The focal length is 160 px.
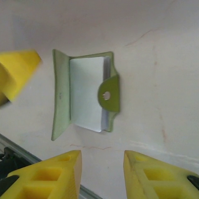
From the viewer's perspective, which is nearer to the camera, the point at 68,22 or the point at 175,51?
the point at 175,51

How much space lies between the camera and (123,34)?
0.633ft

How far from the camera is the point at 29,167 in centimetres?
7.1

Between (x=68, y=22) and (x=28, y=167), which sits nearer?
(x=28, y=167)

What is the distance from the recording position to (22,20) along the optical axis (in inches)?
14.70

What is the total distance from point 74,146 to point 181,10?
0.794 ft

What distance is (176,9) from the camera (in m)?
0.15

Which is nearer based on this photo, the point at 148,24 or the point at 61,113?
the point at 148,24

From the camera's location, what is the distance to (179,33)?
151 mm

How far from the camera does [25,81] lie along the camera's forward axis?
0.588ft

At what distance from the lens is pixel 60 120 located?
0.729ft

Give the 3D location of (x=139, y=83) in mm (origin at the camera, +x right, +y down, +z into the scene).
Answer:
(45, -18, 184)

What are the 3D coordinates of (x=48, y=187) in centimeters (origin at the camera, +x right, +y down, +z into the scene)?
(-1.9, 3.2, 5.9)

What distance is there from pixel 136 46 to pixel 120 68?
3.2cm

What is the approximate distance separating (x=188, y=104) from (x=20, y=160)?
450mm

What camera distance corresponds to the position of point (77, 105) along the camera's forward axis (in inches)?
9.88

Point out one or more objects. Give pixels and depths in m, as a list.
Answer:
- olive-green wallet [61,99]: 0.226 m
